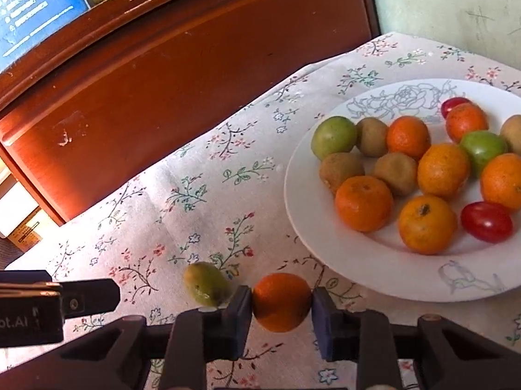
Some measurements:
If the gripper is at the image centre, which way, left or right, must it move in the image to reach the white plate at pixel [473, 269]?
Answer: Right.
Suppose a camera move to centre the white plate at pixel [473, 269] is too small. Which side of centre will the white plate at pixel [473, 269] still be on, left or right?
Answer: Right.
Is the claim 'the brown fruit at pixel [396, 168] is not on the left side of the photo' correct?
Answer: Yes.
